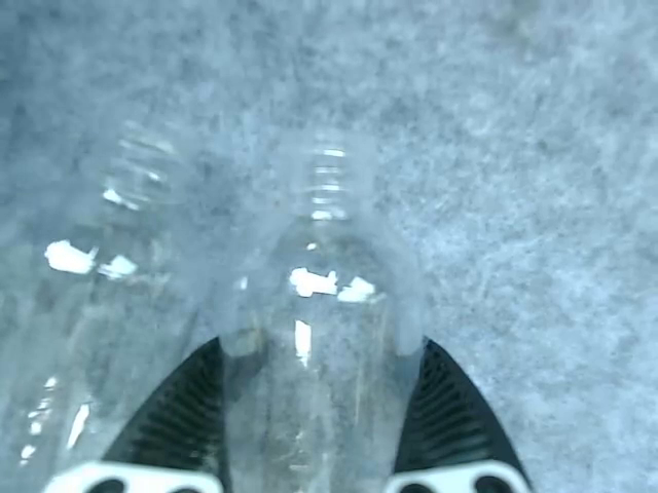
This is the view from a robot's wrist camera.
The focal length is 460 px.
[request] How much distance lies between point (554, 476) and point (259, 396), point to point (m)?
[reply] 0.086 metres
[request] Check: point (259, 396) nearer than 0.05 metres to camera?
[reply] No
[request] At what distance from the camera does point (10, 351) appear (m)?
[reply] 0.120 metres
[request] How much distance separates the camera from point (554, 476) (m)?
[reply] 0.130 metres
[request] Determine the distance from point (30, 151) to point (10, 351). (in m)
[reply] 0.053 metres
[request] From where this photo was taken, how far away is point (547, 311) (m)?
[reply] 0.114 metres
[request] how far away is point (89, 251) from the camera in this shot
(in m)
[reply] 0.112 metres
